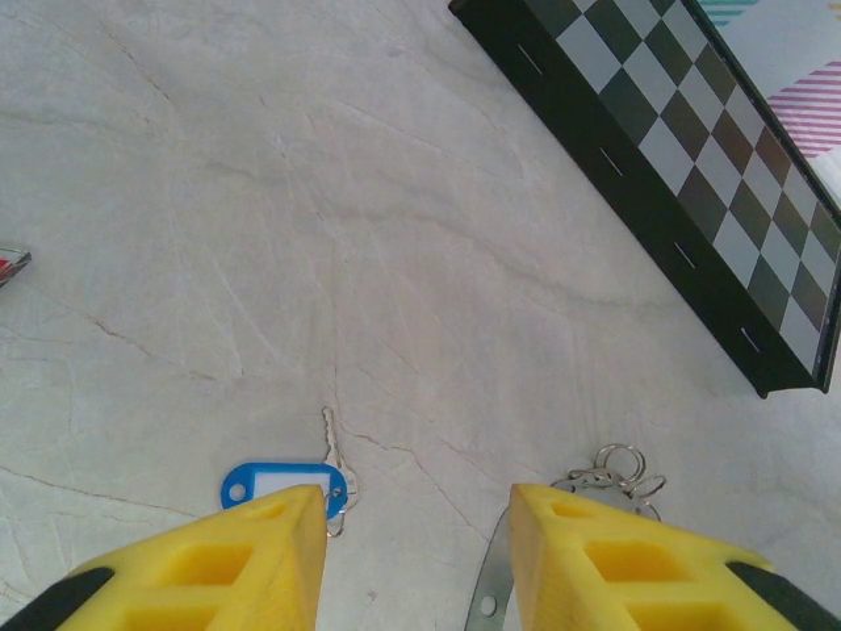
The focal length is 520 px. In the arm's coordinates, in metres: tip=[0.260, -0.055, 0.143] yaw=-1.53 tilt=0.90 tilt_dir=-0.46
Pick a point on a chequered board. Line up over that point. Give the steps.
Chequered board: at (652, 66)
Spot straight below the gripper: (243, 496)
Gap right in the picture ≈ 0.226 m
Gap up in the picture ≈ 0.265 m
Picture right, in the arm's axes = (cos(yaw), sin(yaw)) = (cos(-1.53), sin(-1.53)) = (0.041, -0.999)
Picture up, in the arm's axes = (-sin(yaw), cos(yaw)) = (0.999, 0.041)
Move = gap right · picture right + gap up · picture up = 0.226 · (0.041, -0.999) + 0.265 · (0.999, 0.041) = (0.274, -0.215) m
Goal = tip + move = (0.260, -0.055) + (0.274, -0.215) = (0.534, -0.270) m
Distance to move = √(0.274² + (-0.215)²) = 0.348 m
Lined up to begin with (within 0.02 m)? 0.348 ≥ 0.02, so no
